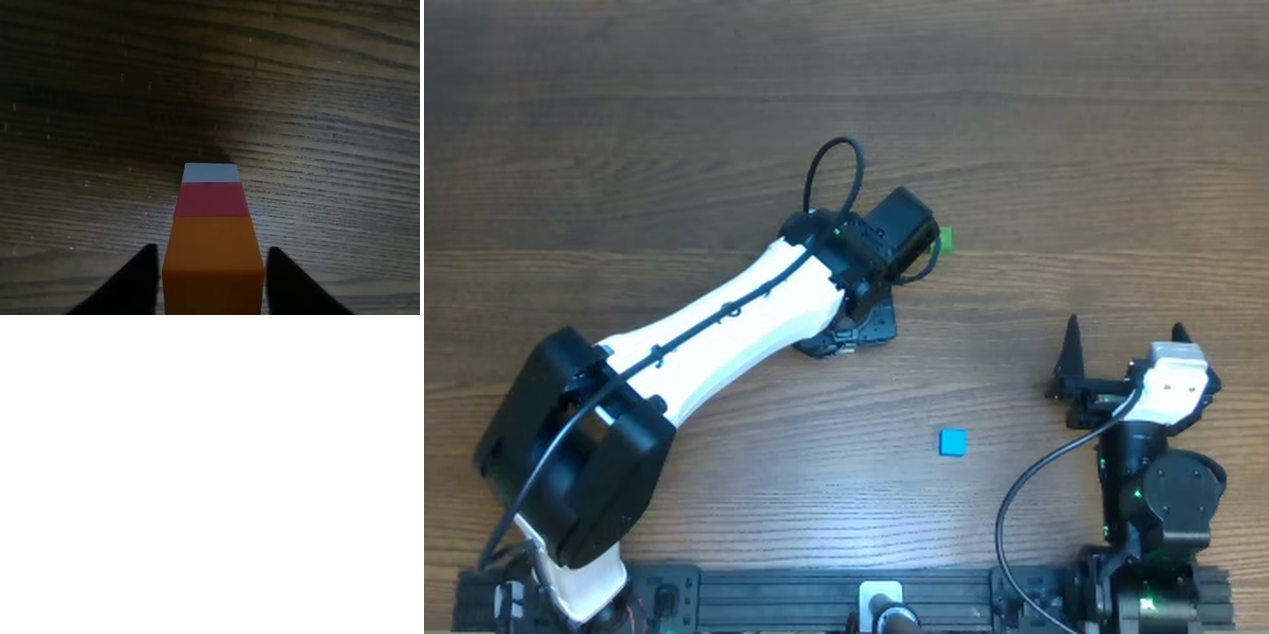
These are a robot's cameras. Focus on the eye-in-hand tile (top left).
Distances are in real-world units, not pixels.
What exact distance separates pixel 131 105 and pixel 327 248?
5.20 inches

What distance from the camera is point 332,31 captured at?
0.411 feet

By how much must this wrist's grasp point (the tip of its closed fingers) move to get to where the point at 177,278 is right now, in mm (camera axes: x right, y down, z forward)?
(-8, -6, -26)

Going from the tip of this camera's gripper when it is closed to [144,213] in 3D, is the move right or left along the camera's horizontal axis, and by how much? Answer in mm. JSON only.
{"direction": "left", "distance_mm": 35}

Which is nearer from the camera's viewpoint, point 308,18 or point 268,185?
point 308,18

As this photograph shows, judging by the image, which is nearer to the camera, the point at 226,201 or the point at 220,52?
the point at 226,201

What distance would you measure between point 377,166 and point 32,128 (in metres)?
0.174

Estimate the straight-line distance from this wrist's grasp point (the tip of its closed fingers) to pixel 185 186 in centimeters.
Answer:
3.2

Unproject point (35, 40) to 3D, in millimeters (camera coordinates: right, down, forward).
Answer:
(-77, -52, 124)

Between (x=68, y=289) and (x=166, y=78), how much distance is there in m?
0.137

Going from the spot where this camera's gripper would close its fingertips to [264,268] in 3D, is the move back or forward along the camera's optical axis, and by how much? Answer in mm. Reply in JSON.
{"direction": "back", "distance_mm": 25}

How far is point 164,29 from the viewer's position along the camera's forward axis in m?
0.124

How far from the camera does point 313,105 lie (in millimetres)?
135

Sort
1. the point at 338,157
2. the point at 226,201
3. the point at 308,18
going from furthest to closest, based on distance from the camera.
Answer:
the point at 338,157 → the point at 308,18 → the point at 226,201

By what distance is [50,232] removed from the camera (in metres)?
0.155

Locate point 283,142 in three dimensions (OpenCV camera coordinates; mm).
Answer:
(36, -8, 141)

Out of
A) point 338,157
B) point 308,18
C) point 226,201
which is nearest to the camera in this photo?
point 226,201

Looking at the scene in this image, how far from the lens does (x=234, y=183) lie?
118mm

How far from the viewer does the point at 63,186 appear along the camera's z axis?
146 millimetres

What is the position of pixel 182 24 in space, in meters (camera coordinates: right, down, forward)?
(-0.012, -0.058, 0.123)

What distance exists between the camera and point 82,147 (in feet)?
0.459

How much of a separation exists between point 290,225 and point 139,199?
8.3 cm

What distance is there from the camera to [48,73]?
0.129 metres

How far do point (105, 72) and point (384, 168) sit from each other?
0.146 metres

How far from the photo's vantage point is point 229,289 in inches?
2.82

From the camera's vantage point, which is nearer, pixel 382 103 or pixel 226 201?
pixel 226 201

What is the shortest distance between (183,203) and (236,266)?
0.118ft
